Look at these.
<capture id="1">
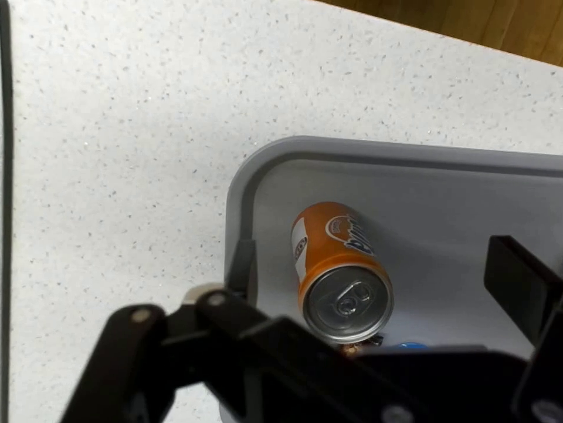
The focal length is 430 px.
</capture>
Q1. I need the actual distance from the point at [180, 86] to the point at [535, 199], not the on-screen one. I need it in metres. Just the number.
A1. 0.291

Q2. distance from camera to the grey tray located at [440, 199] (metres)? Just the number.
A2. 0.340

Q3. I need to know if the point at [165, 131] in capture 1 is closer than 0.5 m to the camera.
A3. yes

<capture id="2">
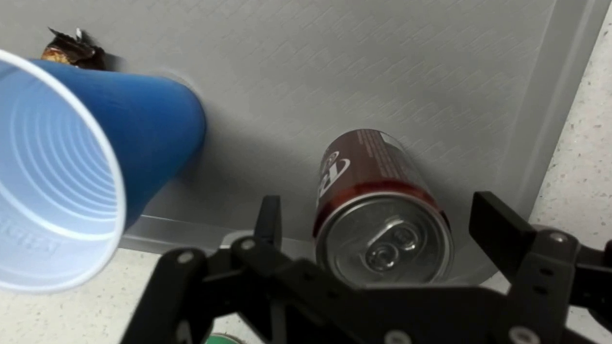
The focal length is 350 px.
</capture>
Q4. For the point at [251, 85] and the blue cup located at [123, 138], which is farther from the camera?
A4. point at [251, 85]

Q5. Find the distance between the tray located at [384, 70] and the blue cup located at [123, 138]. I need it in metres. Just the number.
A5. 0.152

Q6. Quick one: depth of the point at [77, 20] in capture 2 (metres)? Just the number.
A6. 0.220

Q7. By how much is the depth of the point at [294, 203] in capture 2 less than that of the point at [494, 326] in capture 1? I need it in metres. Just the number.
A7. 0.136

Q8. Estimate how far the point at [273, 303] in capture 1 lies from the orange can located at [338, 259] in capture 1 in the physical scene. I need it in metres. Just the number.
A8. 0.140

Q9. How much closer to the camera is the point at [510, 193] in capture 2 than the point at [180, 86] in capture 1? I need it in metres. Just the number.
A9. 0.080

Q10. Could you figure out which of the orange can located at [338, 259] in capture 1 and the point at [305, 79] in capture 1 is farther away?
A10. point at [305, 79] in capture 1

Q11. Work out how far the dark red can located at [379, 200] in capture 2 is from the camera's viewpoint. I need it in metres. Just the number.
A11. 0.133

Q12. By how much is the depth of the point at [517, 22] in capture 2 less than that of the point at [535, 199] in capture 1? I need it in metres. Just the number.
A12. 0.141

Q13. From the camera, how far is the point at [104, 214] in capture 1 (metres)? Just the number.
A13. 0.338

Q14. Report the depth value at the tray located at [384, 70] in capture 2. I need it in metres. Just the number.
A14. 0.216

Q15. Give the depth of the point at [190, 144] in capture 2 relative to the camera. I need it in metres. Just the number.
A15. 0.209

